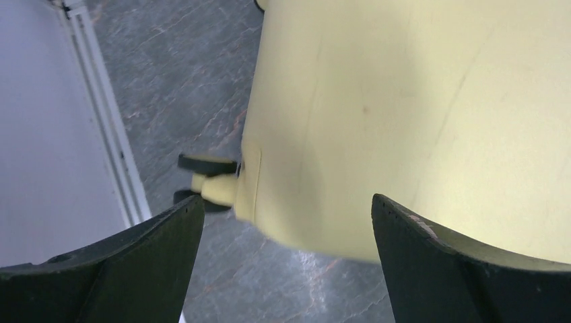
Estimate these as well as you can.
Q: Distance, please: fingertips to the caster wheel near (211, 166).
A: Roughly 12 cm.
